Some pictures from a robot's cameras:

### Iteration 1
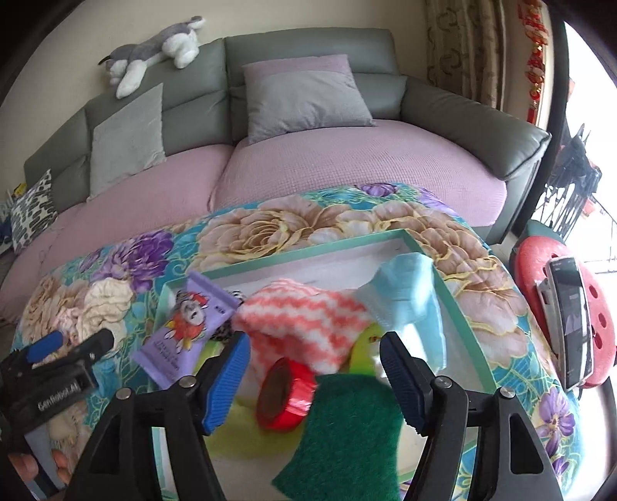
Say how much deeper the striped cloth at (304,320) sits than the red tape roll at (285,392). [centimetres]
around 3.1 cm

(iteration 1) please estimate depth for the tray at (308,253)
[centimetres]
around 25.6 cm

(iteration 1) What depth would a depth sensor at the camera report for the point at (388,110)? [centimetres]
around 79.3 cm


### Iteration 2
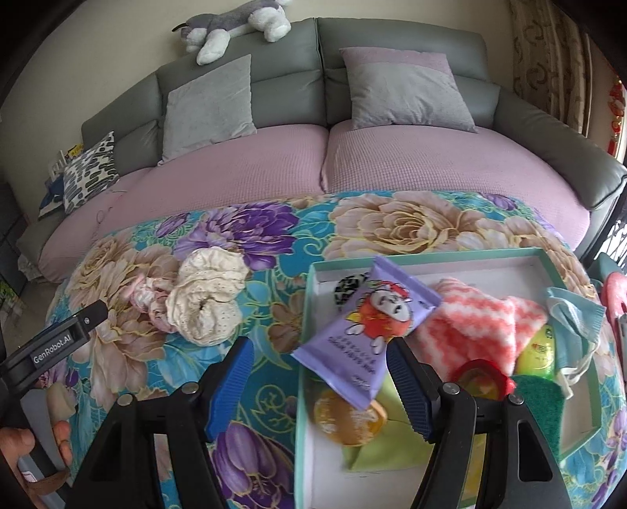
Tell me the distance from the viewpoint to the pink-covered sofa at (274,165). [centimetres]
around 49.5 cm

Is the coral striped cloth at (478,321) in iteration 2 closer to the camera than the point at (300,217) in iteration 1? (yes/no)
yes

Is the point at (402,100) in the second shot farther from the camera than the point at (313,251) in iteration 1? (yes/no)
yes

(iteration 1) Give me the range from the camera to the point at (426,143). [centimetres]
around 54.5 cm

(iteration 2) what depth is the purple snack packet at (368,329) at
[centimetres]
around 16.1 cm

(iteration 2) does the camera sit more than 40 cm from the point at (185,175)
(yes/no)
yes

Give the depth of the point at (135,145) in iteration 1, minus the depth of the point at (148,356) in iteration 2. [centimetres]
37.0 cm

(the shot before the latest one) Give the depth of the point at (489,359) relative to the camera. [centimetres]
around 16.4 cm

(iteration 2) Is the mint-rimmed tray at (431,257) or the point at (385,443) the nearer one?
the point at (385,443)

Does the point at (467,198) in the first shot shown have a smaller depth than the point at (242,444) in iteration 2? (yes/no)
no

